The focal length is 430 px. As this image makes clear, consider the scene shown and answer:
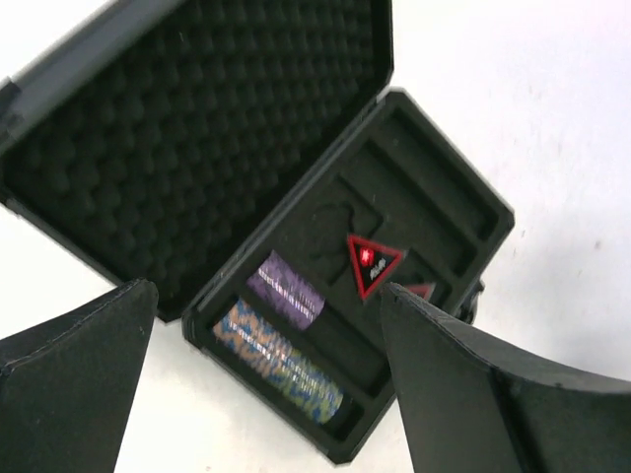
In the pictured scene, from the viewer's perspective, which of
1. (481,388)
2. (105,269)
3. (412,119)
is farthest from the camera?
(412,119)

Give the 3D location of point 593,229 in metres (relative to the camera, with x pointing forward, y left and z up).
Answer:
(0.619, -0.383, 0.010)

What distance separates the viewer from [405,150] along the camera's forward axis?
18.30 inches

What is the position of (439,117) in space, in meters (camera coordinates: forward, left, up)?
(0.540, -0.151, 0.146)

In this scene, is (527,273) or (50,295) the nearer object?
(50,295)

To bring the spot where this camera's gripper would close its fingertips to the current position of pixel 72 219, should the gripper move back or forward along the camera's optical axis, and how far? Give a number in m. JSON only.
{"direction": "forward", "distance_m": 0.104}

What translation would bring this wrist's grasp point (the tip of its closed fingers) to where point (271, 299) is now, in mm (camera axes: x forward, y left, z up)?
(230, 22, -37)

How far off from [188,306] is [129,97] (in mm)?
181

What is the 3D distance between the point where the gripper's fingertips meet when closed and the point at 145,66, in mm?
174

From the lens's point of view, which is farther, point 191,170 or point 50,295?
point 50,295

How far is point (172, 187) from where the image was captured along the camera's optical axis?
309 millimetres

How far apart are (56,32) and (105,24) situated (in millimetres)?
226

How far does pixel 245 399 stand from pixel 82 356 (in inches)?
14.11

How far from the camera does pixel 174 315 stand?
34.9 centimetres

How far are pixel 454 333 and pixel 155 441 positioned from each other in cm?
38.4

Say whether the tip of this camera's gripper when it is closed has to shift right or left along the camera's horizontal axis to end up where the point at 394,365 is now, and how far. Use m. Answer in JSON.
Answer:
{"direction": "right", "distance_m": 0.042}

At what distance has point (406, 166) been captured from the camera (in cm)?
45.3

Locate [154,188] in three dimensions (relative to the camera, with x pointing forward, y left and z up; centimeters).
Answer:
(29.5, 11.5, 3.4)

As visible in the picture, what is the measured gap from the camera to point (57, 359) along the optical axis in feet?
0.270

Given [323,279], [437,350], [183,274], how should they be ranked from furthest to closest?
[323,279] → [183,274] → [437,350]

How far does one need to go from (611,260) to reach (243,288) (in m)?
0.539

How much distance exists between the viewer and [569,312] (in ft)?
1.933

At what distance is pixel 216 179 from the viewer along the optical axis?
1.124ft

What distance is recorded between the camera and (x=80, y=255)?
263 mm

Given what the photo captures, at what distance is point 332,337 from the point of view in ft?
1.378

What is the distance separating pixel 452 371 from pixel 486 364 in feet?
0.037
